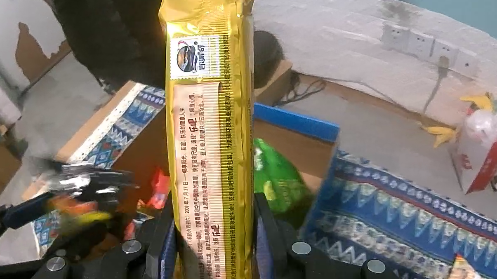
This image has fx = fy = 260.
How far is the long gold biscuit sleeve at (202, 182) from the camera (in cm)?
9.5
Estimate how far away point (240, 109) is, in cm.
9.1
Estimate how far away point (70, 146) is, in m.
0.502
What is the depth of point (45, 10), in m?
1.753
